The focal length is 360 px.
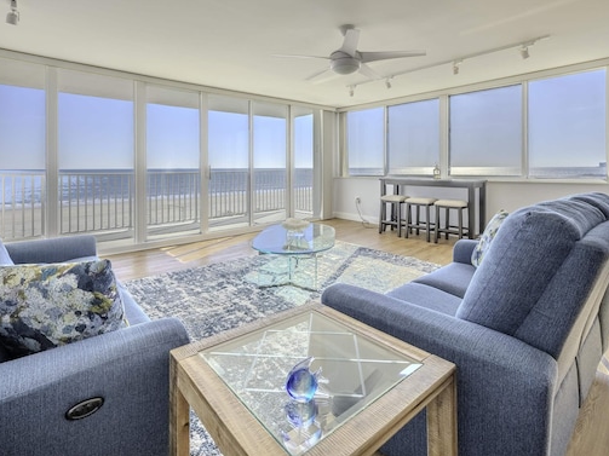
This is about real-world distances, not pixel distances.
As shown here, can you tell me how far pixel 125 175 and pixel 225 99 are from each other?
1.96 meters

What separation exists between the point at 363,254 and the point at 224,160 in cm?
278

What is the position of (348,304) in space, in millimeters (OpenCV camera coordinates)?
(167, 295, 1413)

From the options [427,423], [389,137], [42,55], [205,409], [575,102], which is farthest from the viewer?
[389,137]

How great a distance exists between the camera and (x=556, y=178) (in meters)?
4.87

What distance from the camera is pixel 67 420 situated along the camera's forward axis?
2.88 feet

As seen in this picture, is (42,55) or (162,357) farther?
(42,55)

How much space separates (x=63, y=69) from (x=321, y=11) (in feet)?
10.5

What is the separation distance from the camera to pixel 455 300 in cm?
186

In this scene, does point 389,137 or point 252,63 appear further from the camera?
point 389,137

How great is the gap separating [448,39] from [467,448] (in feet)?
11.9

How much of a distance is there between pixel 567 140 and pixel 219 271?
4654mm

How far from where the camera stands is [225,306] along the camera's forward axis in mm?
2859

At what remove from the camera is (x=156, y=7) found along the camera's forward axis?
2.81 metres

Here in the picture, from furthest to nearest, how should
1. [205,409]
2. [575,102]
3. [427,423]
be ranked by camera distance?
1. [575,102]
2. [427,423]
3. [205,409]

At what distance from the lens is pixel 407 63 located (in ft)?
14.1

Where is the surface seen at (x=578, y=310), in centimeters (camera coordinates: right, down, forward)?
(76, 23, 103)

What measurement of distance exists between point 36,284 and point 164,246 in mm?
4304

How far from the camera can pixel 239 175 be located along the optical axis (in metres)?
6.24

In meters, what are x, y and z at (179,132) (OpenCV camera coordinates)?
(-1.83, -1.40, 5.30)

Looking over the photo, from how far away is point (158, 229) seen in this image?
5688mm

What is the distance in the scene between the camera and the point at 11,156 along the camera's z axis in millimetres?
3995

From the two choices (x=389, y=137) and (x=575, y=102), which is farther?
(x=389, y=137)
